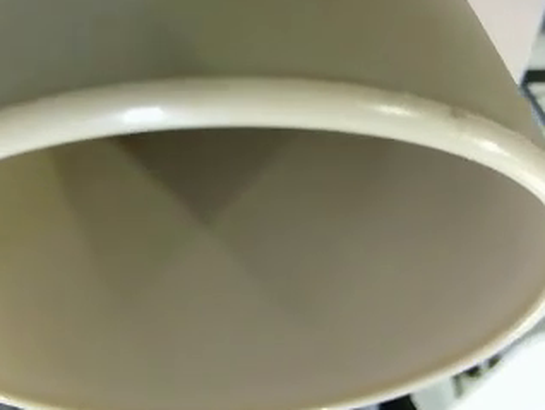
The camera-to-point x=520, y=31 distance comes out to 25.0 centimeters.
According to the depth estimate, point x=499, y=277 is 8.1 centimeters from the camera.
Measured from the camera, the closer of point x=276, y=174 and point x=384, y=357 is point x=384, y=357.
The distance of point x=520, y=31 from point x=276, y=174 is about 18.4 centimeters.
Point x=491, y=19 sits 24.3 centimeters from the camera.
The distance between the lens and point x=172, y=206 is 11.5 centimeters.
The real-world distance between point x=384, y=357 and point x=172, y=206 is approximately 4.7 centimeters.
